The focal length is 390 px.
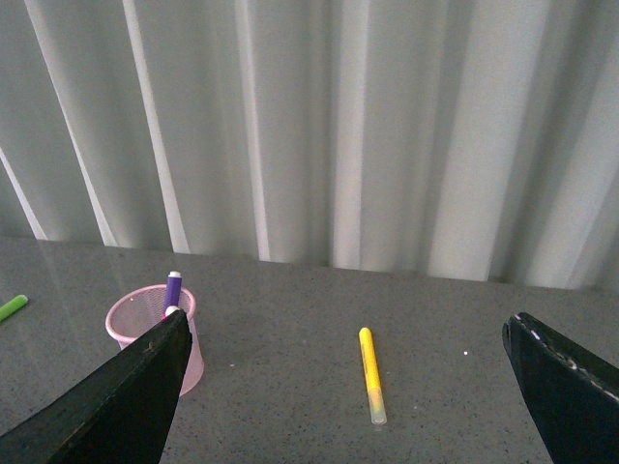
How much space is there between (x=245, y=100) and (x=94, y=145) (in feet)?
0.89

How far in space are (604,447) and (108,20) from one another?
0.69 metres

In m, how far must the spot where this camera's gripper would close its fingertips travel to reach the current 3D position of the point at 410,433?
0.35

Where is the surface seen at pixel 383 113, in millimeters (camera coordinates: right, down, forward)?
(100, -167, 520)

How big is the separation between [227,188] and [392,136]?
11.90 inches

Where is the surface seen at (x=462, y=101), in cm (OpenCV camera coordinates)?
(20.2, -17.8, 50.5)

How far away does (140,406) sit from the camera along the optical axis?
3.03 inches

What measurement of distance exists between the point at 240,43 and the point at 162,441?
0.54 m

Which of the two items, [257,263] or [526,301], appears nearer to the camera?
[526,301]

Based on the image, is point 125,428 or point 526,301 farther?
point 526,301

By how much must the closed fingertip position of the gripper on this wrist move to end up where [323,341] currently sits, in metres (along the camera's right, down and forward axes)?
(0.010, 0.115, 0.406)

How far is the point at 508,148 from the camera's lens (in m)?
0.51

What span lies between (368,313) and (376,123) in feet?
0.88

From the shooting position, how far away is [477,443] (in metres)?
0.38

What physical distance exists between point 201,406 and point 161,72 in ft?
1.46

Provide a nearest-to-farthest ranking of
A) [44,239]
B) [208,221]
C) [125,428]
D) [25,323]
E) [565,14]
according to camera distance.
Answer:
[125,428]
[565,14]
[25,323]
[208,221]
[44,239]

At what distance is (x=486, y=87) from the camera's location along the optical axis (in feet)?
1.58

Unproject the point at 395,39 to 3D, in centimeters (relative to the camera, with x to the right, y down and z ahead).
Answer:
(10.6, -24.6, 47.6)

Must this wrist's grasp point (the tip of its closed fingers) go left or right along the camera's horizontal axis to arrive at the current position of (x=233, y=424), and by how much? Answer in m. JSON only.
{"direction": "left", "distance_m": 0.088}

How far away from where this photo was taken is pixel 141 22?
49.9cm

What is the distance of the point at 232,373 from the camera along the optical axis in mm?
460

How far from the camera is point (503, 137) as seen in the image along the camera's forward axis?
0.50 meters

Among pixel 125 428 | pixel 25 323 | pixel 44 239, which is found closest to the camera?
pixel 125 428

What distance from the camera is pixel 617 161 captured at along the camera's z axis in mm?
489

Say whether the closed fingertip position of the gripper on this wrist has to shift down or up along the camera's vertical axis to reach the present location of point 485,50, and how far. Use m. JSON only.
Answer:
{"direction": "up", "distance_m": 0.250}

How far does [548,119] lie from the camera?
52.7cm
